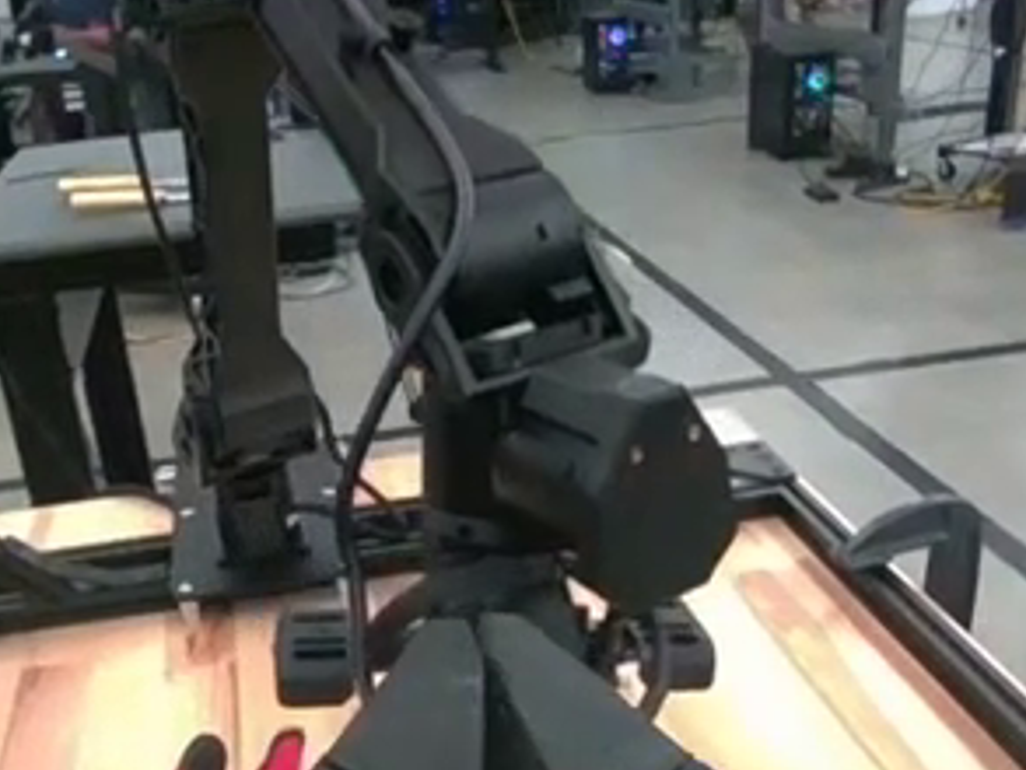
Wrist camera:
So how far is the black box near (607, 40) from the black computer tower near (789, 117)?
approx. 183.8 cm
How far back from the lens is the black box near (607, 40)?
approx. 668.3 cm
